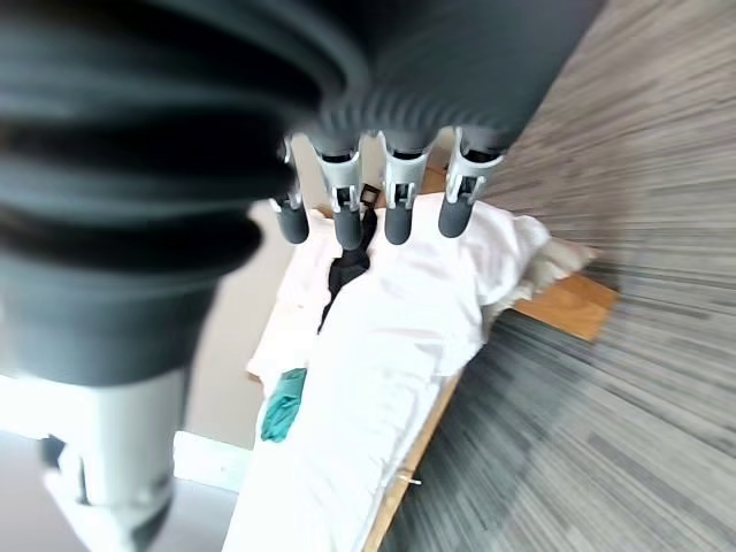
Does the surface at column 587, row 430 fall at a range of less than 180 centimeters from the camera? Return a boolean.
True

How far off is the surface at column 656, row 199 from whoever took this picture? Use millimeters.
The camera is 842 millimeters from the surface at column 656, row 199.

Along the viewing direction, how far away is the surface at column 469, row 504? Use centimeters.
102.2 centimeters, roughly.

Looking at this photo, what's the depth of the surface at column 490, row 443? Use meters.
Approximately 1.030 meters.

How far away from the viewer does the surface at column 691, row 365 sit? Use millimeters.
Somewhere near 638 millimeters.

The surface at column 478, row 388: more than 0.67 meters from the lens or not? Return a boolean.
True

